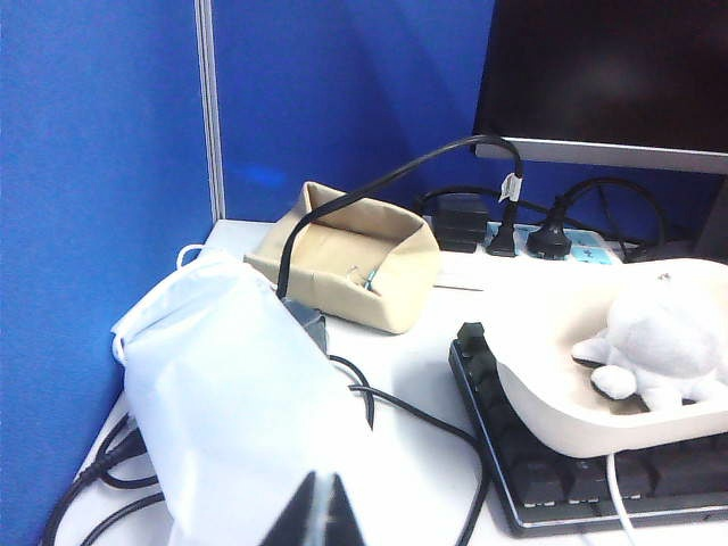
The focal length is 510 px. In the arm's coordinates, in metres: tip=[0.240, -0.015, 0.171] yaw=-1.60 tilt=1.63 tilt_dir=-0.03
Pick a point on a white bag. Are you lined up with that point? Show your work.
White bag: at (229, 398)
Going straight down, the gripper lands: below the picture
Offset right in the picture ≈ -0.059 m
Offset up in the picture ≈ 0.130 m
Picture right, in the arm's axes = (cos(yaw), sin(yaw)) = (cos(-1.60), sin(-1.60)) = (-0.029, -1.000)
Picture up, in the arm's axes = (-sin(yaw), cos(yaw)) = (1.000, -0.029)
Move = offset right × picture right + offset up × picture up = -0.059 × (-0.029, -1.000) + 0.130 × (1.000, -0.029) = (0.132, 0.055) m
Goal = tip + move = (0.240, -0.015) + (0.132, 0.055) = (0.372, 0.040) m
Length of the move = √(0.132² + 0.055²) = 0.143 m
Lined up (within 0.02 m)? 0.143 ≥ 0.02, so no
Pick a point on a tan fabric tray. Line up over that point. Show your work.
Tan fabric tray: at (354, 267)
Going straight down, the gripper lands: below the picture
Offset right in the picture ≈ -0.005 m
Offset up in the picture ≈ 0.309 m
Picture right, in the arm's axes = (cos(yaw), sin(yaw)) = (cos(-1.60), sin(-1.60)) = (-0.029, -1.000)
Picture up, in the arm's axes = (-sin(yaw), cos(yaw)) = (1.000, -0.029)
Move = offset right × picture right + offset up × picture up = -0.005 × (-0.029, -1.000) + 0.309 × (1.000, -0.029) = (0.309, -0.004) m
Goal = tip + move = (0.240, -0.015) + (0.309, -0.004) = (0.549, -0.019) m
Length of the move = √(0.309² + (-0.004)²) = 0.309 m
Lined up before the move (within 0.02 m)? 0.309 ≥ 0.02, so no
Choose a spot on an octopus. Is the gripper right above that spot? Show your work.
Octopus: at (670, 339)
Going straight down, the gripper lands: below the picture
Offset right in the picture ≈ 0.162 m
Offset up in the picture ≈ 0.156 m
Picture right, in the arm's axes = (cos(yaw), sin(yaw)) = (cos(-1.60), sin(-1.60)) = (-0.029, -1.000)
Picture up, in the arm's axes = (-sin(yaw), cos(yaw)) = (1.000, -0.029)
Move = offset right × picture right + offset up × picture up = 0.162 × (-0.029, -1.000) + 0.156 × (1.000, -0.029) = (0.151, -0.167) m
Goal = tip + move = (0.240, -0.015) + (0.151, -0.167) = (0.391, -0.182) m
Length of the move = √(0.151² + (-0.167)²) = 0.225 m
Lined up (within 0.02 m)? 0.225 ≥ 0.02, so no
